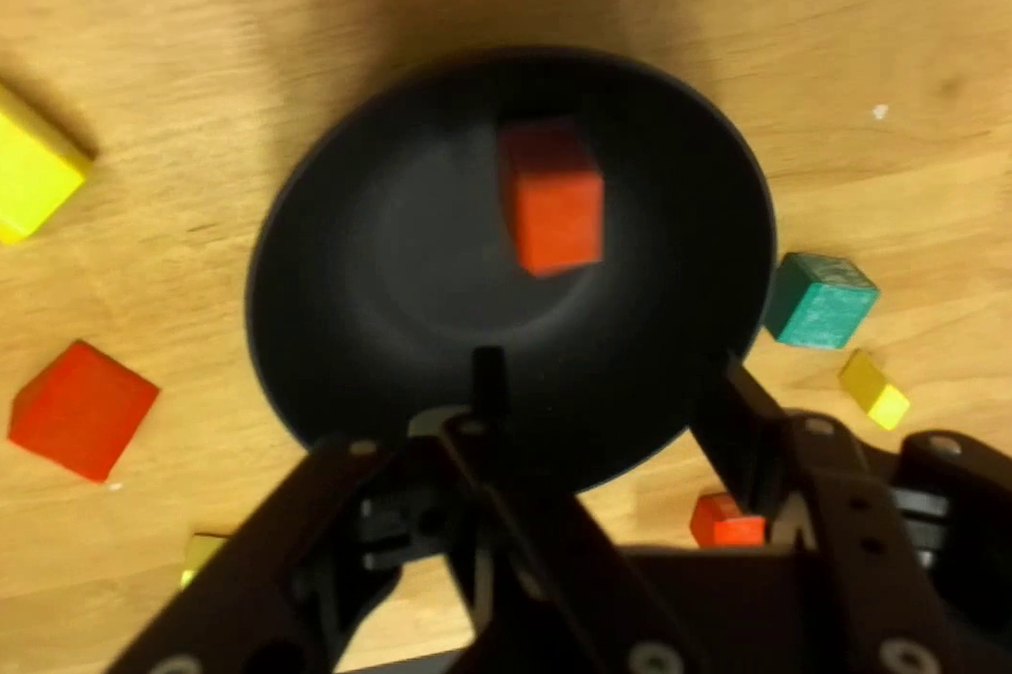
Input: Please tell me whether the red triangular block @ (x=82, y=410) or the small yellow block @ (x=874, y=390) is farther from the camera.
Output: small yellow block
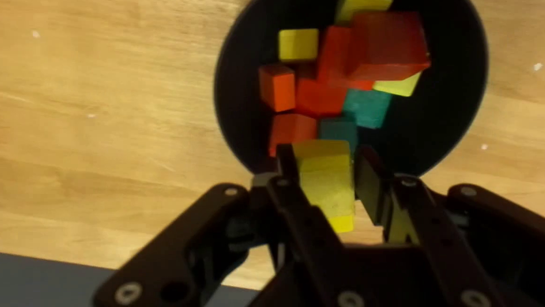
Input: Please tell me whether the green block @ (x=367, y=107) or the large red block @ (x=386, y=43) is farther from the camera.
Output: green block
